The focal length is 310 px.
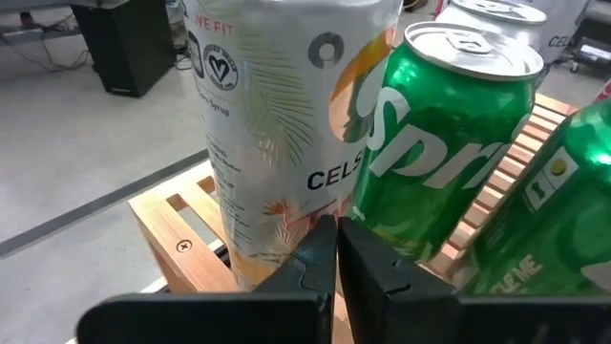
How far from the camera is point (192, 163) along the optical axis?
5.338ft

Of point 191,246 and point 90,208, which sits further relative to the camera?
point 90,208

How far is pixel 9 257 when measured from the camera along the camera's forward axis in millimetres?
1172

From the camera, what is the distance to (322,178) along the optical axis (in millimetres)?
92

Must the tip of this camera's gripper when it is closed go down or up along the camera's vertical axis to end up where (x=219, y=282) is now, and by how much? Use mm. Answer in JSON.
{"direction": "down", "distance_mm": 41}

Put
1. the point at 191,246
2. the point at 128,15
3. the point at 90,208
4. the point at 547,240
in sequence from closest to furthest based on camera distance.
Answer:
the point at 547,240 < the point at 191,246 < the point at 90,208 < the point at 128,15

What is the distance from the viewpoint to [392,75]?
125 millimetres

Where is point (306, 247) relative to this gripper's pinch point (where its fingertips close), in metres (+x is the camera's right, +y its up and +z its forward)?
(-0.010, 0.001, -0.031)

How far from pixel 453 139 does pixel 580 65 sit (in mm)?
4120

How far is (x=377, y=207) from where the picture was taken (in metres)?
0.16

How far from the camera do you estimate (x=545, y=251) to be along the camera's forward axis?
0.380 ft

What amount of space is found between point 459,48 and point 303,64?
0.08m

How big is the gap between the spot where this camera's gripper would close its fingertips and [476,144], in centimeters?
6.3

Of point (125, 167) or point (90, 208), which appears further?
point (125, 167)

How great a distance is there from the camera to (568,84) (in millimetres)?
2730

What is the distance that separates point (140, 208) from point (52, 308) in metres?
1.23

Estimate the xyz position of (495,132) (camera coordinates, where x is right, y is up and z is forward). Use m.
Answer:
(0.070, 0.016, 0.115)

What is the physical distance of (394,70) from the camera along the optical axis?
0.408ft

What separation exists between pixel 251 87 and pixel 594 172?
0.11 m

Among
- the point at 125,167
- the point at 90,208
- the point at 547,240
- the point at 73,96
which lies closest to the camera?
the point at 547,240

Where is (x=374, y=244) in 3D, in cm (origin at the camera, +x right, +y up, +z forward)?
(1.7, -1.8, 8.1)

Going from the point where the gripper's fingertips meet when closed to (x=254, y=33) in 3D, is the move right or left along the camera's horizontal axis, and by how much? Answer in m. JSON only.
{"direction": "left", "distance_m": 0.021}

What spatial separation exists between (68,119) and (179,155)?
0.75 meters

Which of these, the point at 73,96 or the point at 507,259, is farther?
the point at 73,96

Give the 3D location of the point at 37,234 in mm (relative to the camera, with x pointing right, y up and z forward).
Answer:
(-1108, -245, 1252)

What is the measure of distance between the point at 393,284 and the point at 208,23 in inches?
2.63

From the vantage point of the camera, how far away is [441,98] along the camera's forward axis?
113mm
